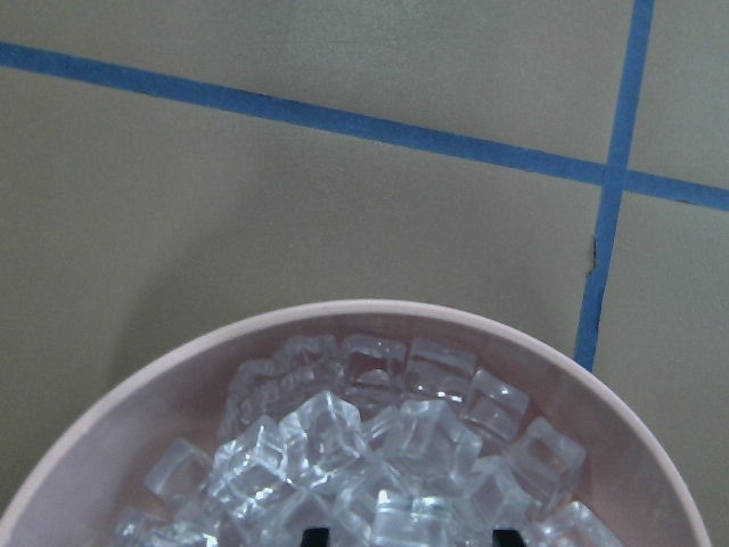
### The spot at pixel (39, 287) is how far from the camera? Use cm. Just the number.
22.0

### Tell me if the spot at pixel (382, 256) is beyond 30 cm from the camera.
No.

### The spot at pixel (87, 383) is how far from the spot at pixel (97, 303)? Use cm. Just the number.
3.4

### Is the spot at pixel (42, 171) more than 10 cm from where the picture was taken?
Yes.

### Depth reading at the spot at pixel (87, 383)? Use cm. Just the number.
22.1

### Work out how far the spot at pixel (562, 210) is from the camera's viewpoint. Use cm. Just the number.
24.1

